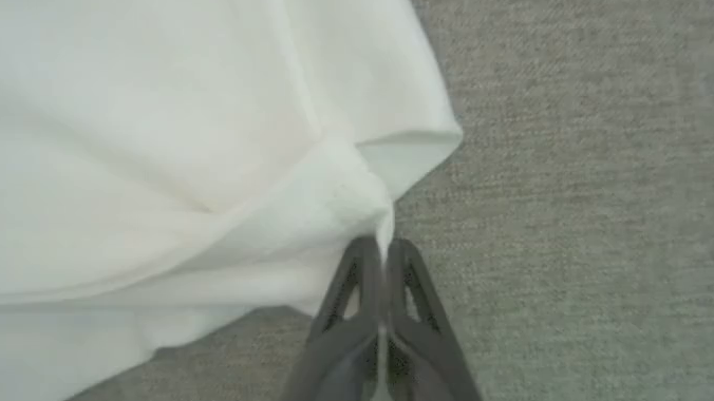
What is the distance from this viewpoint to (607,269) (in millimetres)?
112

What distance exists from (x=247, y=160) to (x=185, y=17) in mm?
37

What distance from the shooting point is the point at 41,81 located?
11.7 cm

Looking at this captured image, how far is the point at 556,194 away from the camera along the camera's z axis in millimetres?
113

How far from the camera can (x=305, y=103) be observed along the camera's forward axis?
0.11m

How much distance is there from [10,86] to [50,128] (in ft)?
0.04

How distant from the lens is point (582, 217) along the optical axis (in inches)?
4.43

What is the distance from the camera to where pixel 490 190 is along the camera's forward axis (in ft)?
0.38

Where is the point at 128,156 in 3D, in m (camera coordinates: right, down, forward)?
(-0.051, -0.010, 0.116)

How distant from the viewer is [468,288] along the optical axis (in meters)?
0.11

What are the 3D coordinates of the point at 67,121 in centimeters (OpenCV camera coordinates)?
(-6.5, -1.8, 11.7)

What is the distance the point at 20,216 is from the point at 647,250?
0.14 meters

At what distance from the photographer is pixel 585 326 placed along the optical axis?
0.11 meters

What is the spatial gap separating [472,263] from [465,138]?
0.090 feet
